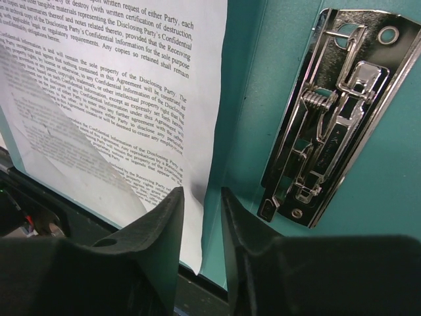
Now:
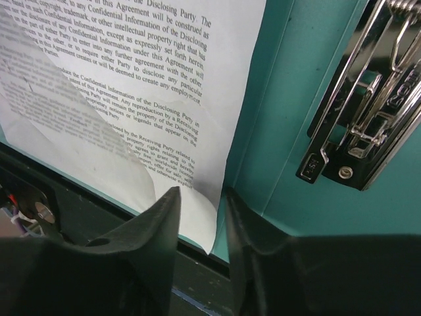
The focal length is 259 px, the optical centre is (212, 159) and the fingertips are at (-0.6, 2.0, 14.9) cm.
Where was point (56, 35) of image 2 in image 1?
[70, 96]
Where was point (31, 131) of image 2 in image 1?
[47, 165]
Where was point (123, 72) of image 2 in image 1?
[122, 126]
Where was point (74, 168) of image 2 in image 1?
[83, 196]
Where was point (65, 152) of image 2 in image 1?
[75, 183]
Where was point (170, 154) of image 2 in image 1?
[162, 190]
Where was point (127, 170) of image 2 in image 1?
[127, 201]
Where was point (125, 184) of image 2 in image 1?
[125, 212]
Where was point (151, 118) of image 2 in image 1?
[145, 162]
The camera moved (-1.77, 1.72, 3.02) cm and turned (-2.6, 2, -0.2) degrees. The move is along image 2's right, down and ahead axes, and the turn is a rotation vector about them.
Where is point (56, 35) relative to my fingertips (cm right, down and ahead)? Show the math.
Match in image 1: (70, 96)
Lens distortion: small
Corrected for the turn = (70, 96) rotated by (2.6, -2, 0.2) degrees = (56, 81)
Disparity in y = 81 - 35 = 46 px
Pixels from centre = 81 - 159 = -78 px
Depth = (focal length * move down - pixels from centre * move ahead) / disparity = (259 * 1.72 - (-78) * 3.02) / 46 = (445.48 - (-235.56)) / 46 = 681.04 / 46 = 14.8 cm
Right of the camera = (x - centre x) * depth / focal length = (56 - 212) * 14.8 / 259 = -8.9 cm
Down from the camera = (y - centre y) * depth / focal length = (35 - 159) * 14.8 / 259 = -7.1 cm
From the fingertips = (right, down, depth) - fingertips = (-8.9, -7.1, 14.8) - (-0.6, 2.0, 14.9) = (-8.3, -9.1, -0.1) cm
Would closing now pinch that exact spot? no
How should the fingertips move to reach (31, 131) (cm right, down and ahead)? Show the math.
Match in image 1: (47, 165)
Lens distortion: small
Corrected for the turn = (47, 165) rotated by (2.6, -2, 0.2) degrees = (34, 153)
Disparity in y = 153 - 131 = 22 px
Pixels from centre = 153 - 159 = -6 px
Depth = (focal length * move down - pixels from centre * move ahead) / disparity = (259 * 1.72 - (-6) * 3.02) / 22 = (445.48 - (-18.12)) / 22 = 463.6 / 22 = 21.1 cm
Right of the camera ~ -15.0 cm
Down from the camera ~ -2.3 cm
From the fingertips = (right, down, depth) - fingertips = (-15.0, -2.3, 21.1) - (-0.6, 2.0, 14.9) = (-14.4, -4.3, 6.2) cm
Would closing now pinch that exact spot? no
